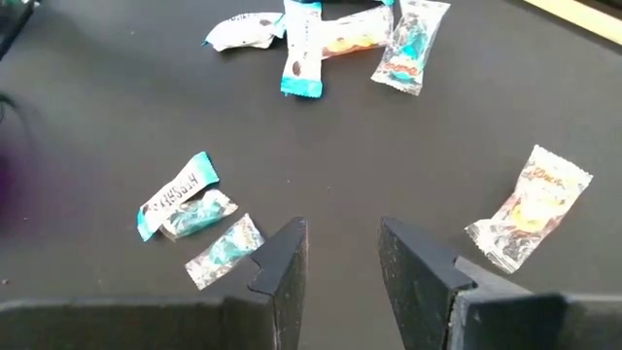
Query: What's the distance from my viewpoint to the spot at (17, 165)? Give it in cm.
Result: 39.3 cm.
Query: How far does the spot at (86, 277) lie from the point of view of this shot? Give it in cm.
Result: 32.2 cm.
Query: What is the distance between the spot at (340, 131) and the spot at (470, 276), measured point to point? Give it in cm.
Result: 20.2 cm.
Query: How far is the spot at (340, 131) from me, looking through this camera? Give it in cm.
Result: 25.7 cm.
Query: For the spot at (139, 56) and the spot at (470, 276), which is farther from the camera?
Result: The spot at (139, 56).
